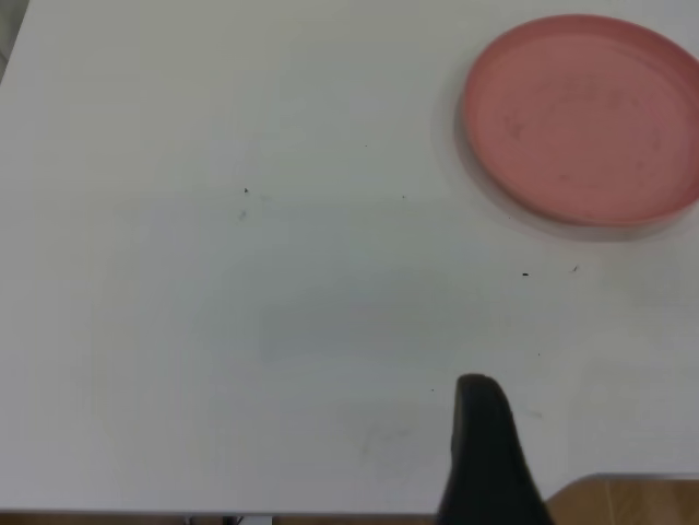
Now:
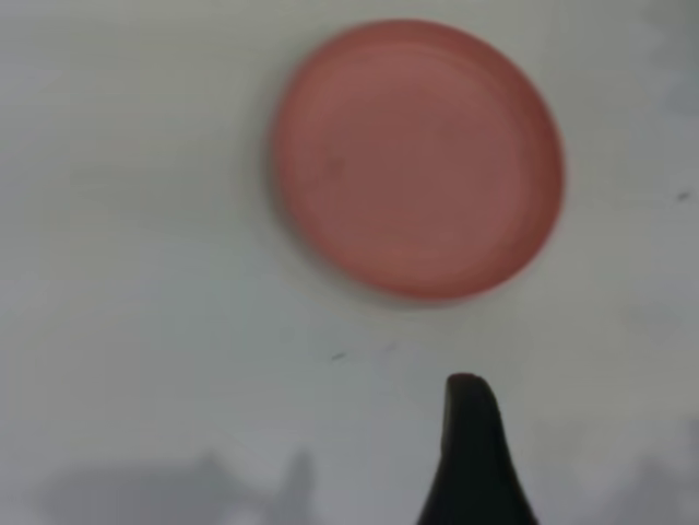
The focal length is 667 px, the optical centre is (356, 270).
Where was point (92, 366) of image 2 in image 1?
[333, 268]
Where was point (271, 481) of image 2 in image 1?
[474, 363]
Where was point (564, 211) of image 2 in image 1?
out of view
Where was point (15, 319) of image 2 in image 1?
[280, 234]
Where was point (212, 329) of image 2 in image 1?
[423, 246]
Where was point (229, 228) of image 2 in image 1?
[436, 173]
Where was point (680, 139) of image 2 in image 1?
out of view
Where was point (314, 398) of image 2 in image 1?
[509, 302]
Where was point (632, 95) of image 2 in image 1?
out of view
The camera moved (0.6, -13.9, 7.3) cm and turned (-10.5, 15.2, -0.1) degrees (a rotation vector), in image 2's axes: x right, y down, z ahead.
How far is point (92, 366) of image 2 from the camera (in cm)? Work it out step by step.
Same point in image 1: (333, 268)
Lens distortion: small
Corrected for the turn = (333, 268) rotated by (10.5, -15.2, 0.1) degrees = (147, 140)
Shift in y = 140 - 366 = -226 px
Pixels from centre = 140 - 270 = -130 px
Depth = (focal length * move down - pixels from centre * move ahead) / shift = (667 * (-13.9) - (-130) * 7.3) / (-226) = (-9271.3 - (-949)) / (-226) = -8322.3 / (-226) = 36.8 cm
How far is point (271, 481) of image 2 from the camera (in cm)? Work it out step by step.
Same point in image 1: (474, 363)
Lens distortion: small
Corrected for the turn = (474, 363) rotated by (10.5, -15.2, 0.1) degrees = (295, 239)
Shift in y = 239 - 481 = -242 px
Pixels from centre = 239 - 270 = -31 px
Depth = (focal length * move down - pixels from centre * move ahead) / shift = (667 * (-13.9) - (-31) * 7.3) / (-242) = (-9271.3 - (-226.3)) / (-242) = -9045 / (-242) = 37.4 cm
